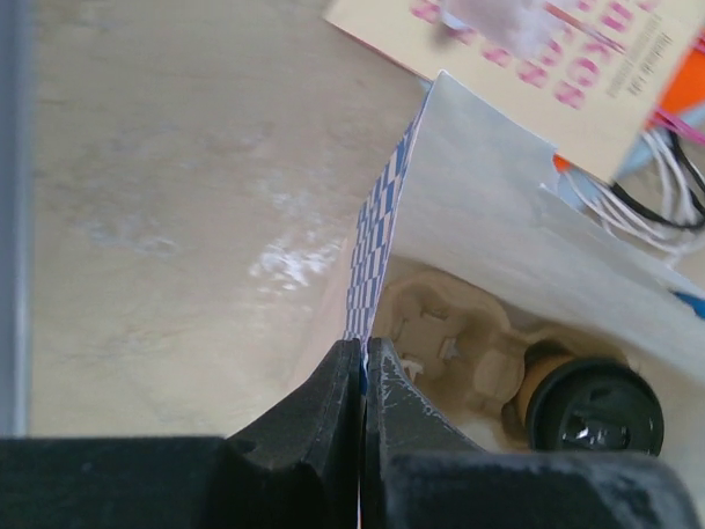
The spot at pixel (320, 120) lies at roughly forty-three centimetres from the camera.
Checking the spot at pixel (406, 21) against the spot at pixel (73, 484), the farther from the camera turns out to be the spot at pixel (406, 21).
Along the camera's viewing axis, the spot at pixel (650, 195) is forty-two centimetres out.
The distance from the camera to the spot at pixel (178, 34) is forty-four centimetres.
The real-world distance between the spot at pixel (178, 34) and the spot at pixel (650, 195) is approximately forty-four centimetres.
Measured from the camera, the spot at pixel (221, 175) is forty-four centimetres away.
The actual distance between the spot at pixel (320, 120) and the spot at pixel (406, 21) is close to eleven centimetres.
